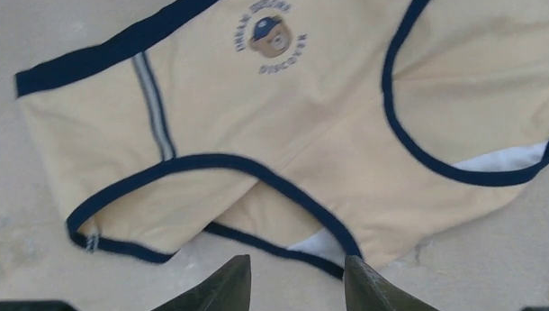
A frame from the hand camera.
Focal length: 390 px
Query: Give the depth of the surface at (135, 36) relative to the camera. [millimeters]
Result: 222 mm
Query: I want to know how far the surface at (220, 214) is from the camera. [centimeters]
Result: 20.4 cm
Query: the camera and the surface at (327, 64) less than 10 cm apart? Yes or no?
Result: no
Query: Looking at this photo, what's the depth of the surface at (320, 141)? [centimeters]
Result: 21.6 cm
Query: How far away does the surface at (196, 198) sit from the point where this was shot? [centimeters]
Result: 21.6 cm
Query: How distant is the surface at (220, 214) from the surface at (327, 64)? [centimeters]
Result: 10.0 cm
